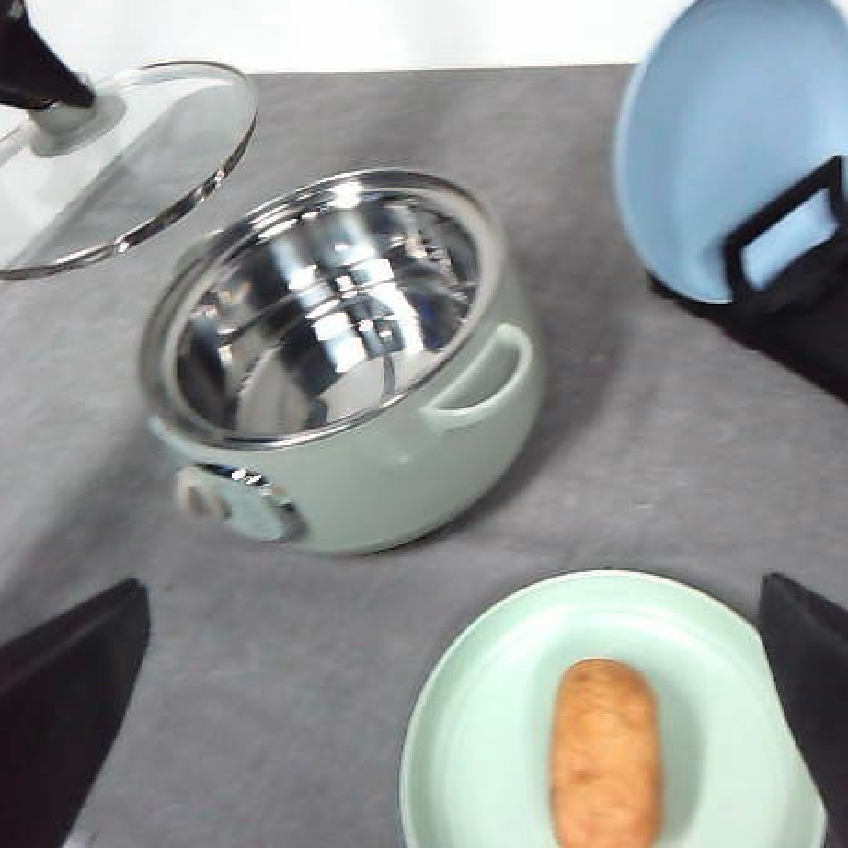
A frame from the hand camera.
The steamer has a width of 0.227 m.
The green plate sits 0.450 m from the camera.
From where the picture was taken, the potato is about 0.373 m away.
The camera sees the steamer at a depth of 0.612 m.
